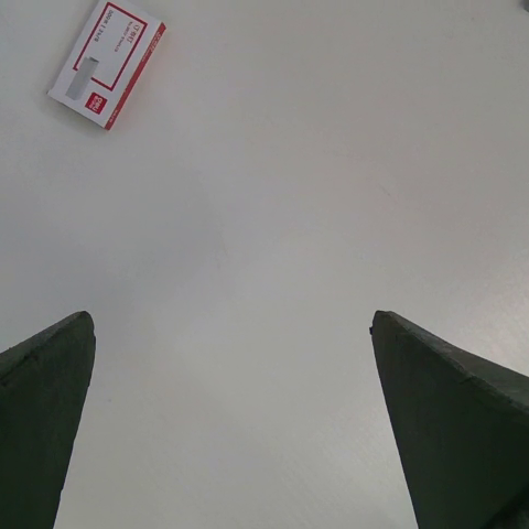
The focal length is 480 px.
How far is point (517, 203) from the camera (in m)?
0.26
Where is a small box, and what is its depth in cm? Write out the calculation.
Pixel: (120, 35)
Edges: (76, 43), (138, 77)
Size in pixels = sqrt((138 - 76)**2 + (77 - 43)**2) = 71 px
True size ~ 4.1 cm
Distance = focal length * true size / size in pixels = 480 * 4.1 / 71 = 27.7 cm
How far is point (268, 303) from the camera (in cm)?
27.6
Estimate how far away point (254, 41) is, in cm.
27.1
